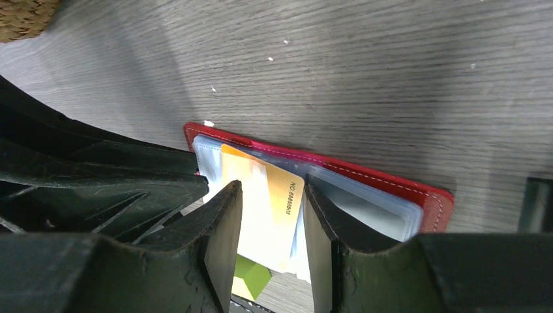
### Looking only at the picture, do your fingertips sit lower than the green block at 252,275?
No.

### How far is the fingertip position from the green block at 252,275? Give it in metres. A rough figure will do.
approx 0.10 metres

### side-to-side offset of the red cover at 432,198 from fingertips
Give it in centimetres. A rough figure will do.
Best guess: 7 centimetres to the right.

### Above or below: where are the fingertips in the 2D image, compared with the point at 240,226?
In the 2D image, the fingertips are above the point at 240,226.

